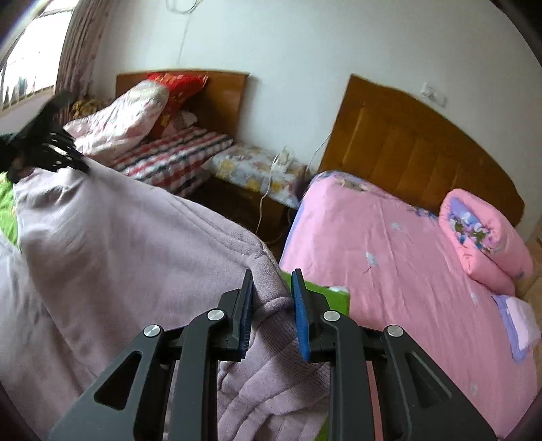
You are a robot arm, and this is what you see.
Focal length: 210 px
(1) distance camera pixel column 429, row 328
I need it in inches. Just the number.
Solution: 14.1
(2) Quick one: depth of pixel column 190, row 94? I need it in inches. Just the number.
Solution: 42.9
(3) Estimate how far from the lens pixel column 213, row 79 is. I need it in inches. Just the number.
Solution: 43.1
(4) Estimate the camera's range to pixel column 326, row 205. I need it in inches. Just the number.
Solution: 28.2
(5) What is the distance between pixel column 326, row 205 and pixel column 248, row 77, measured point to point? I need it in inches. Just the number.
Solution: 38.6
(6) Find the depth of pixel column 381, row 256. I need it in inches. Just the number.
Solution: 21.6
